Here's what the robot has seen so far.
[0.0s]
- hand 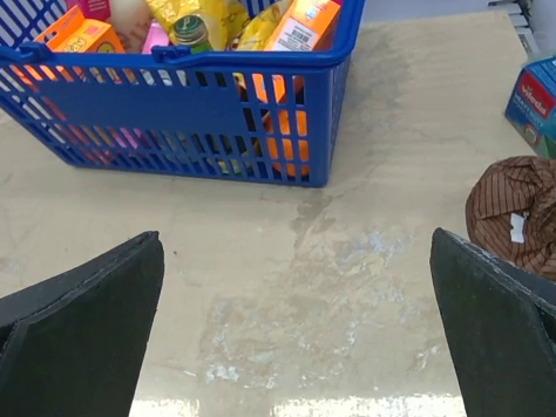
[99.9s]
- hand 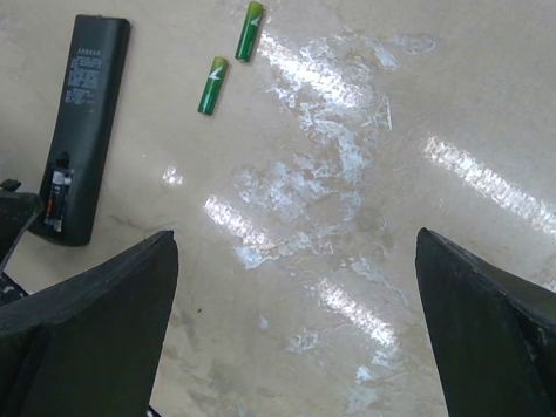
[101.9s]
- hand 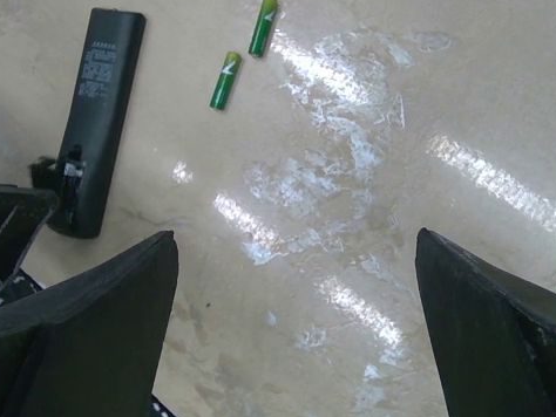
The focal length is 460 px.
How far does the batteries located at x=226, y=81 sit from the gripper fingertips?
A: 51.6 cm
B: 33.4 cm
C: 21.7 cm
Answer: C
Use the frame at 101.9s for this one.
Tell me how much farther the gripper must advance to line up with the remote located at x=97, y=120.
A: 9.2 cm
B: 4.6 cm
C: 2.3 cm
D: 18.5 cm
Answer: D
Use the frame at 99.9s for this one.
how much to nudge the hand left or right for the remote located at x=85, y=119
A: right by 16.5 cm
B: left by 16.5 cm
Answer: B
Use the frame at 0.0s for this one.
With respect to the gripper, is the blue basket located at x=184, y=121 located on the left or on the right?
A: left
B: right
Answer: A
